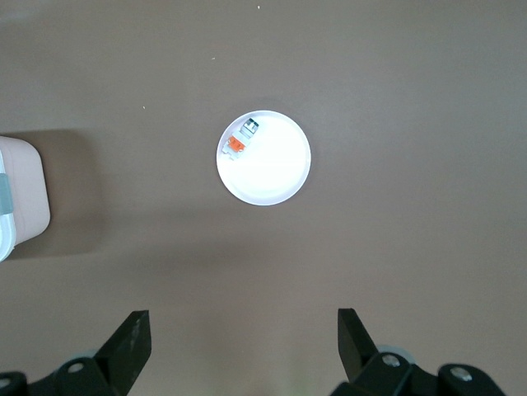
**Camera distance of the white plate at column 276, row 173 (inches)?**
25.2in.

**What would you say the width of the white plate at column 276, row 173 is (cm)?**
18.5cm.

